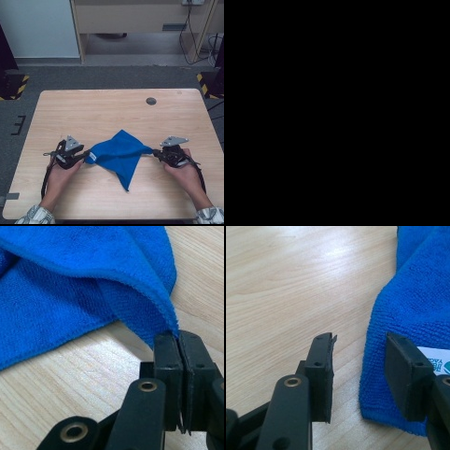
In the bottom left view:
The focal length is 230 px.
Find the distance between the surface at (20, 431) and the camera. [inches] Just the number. 5.1
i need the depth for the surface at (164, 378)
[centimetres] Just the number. 7.5
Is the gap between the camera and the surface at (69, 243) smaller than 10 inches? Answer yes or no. Yes.
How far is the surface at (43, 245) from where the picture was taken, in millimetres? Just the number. 159
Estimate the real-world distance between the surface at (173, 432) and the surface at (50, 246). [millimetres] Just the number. 136
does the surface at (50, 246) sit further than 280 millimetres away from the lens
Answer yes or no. No.
